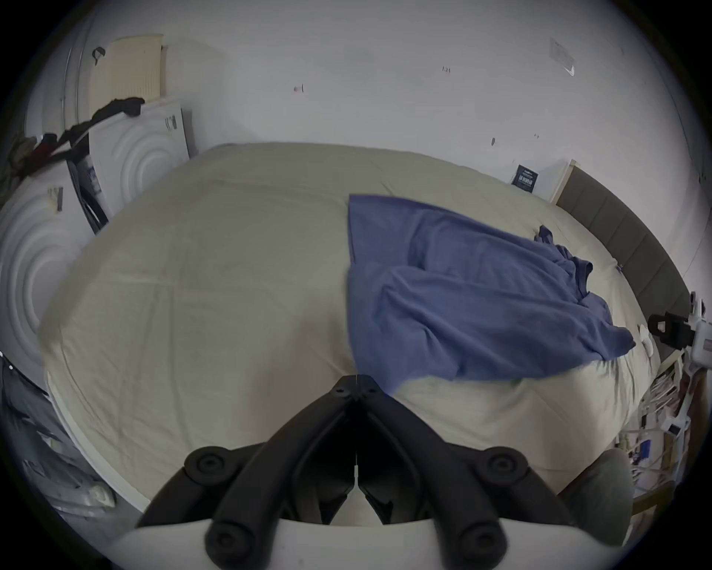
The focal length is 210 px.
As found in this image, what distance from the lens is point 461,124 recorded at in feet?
2.409

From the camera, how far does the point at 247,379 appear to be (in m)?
0.149

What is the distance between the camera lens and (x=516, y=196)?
63.2 centimetres

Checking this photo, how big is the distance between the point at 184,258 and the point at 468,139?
1182mm

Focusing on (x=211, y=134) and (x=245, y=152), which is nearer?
(x=245, y=152)

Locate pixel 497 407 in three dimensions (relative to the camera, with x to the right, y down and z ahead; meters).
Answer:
(0.142, 0.122, 0.158)

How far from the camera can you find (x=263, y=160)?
0.420m

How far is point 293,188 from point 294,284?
216 millimetres

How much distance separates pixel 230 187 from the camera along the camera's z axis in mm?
323

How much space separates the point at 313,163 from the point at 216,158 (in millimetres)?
285

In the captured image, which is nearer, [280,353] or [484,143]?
[280,353]

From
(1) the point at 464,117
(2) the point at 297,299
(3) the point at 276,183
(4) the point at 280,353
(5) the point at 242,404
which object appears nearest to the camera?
(5) the point at 242,404

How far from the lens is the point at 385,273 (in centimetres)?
20.6

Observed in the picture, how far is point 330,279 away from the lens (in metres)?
0.226

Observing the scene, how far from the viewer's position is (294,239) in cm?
25.7

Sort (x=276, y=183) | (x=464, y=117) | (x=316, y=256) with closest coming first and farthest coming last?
(x=316, y=256) → (x=276, y=183) → (x=464, y=117)

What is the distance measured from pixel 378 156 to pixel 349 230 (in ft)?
1.281

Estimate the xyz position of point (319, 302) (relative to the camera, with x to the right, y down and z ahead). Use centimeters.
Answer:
(-3.7, 1.6, 20.7)

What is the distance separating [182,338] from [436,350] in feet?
0.768

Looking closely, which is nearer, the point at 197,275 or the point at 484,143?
the point at 197,275

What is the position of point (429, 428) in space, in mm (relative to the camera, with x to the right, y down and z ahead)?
(27, 52, 63)

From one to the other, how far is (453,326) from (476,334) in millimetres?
29

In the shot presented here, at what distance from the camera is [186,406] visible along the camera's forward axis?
0.394 feet
